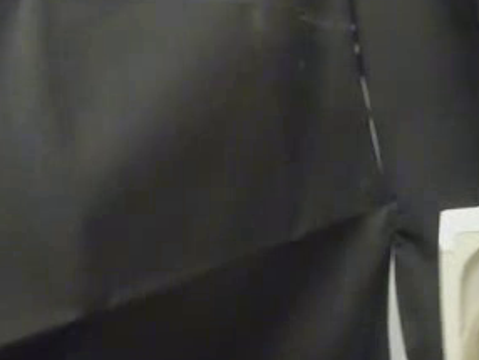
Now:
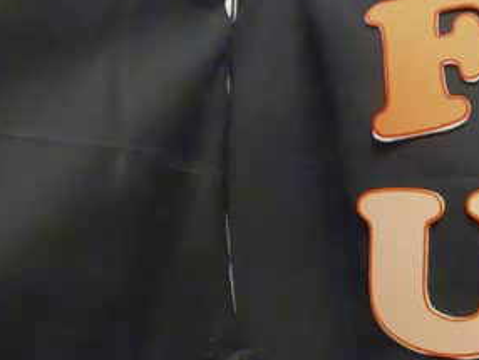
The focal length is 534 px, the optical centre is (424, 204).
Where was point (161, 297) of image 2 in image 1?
[312, 154]
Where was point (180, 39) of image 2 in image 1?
out of view
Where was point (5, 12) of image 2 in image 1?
out of view
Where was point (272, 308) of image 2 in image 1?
[422, 160]
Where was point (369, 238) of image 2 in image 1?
out of view
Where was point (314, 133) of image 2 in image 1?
out of view
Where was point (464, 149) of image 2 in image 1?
out of view
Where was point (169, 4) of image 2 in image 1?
out of view
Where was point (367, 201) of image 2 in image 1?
out of view
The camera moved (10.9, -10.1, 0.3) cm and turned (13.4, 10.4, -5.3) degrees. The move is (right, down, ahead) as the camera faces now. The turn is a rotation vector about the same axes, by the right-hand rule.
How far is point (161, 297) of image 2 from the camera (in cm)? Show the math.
Match in image 1: (312, 154)
Lens distortion: too large to triangulate
Depth ≈ 84.2 cm
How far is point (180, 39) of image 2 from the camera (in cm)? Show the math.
Match in image 1: out of view, so can't triangulate
Depth ≈ 94.5 cm
